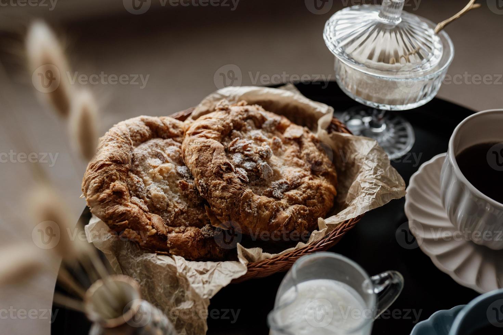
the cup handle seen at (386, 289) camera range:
44 cm
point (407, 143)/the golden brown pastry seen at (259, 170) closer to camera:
the golden brown pastry seen at (259, 170)
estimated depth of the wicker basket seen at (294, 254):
50 cm
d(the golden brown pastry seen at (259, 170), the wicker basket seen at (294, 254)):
8 cm
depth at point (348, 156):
60 cm
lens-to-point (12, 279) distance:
37 cm
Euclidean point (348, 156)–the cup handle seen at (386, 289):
18 cm
